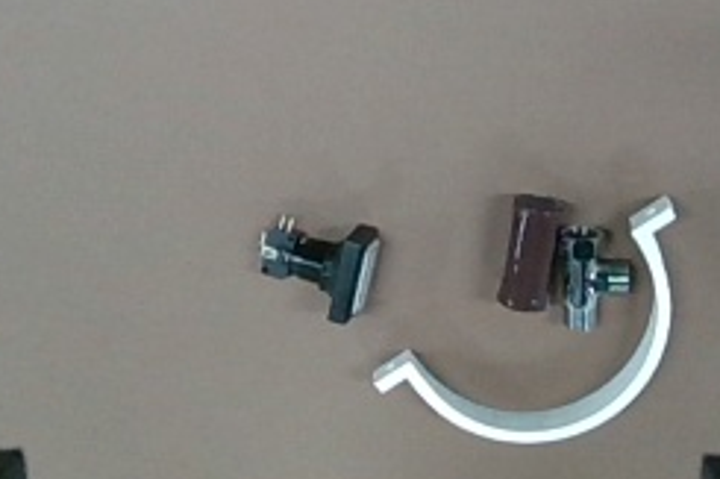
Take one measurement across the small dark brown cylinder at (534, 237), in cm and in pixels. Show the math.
True size ≈ 6.5 cm
Opposite edges: (518, 310), (543, 198)
Size in pixels = √((543 − 518)² + (310 − 198)²) = 115 px
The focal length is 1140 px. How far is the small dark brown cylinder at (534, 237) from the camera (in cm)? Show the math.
Depth = focal length × true size ÷ size in pixels = 1140 × 6.5 ÷ 115 = 64.4 cm
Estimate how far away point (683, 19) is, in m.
0.630
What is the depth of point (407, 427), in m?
0.684
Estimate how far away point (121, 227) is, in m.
0.668
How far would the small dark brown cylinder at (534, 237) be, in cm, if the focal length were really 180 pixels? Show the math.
Depth = focal length × true size ÷ size in pixels = 180 × 6.5 ÷ 115 = 10.2 cm
